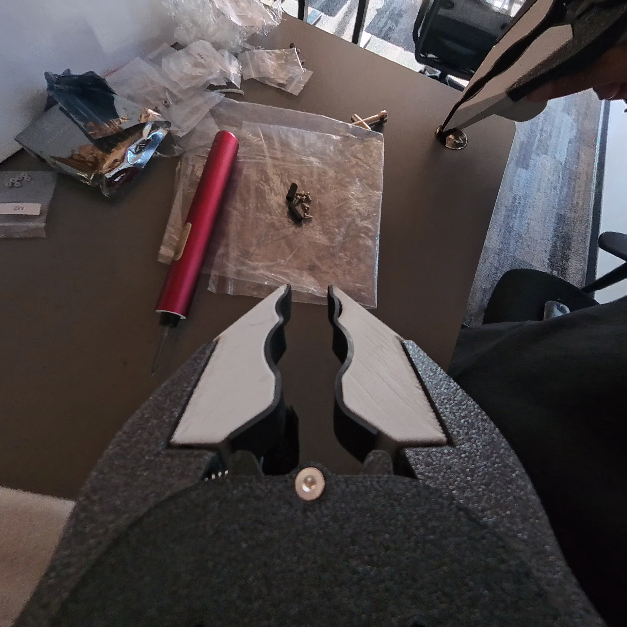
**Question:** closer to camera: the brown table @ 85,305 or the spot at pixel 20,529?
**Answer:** the spot at pixel 20,529

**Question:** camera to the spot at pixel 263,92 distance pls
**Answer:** 0.262 m

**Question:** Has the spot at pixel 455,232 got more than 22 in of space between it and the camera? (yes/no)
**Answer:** no

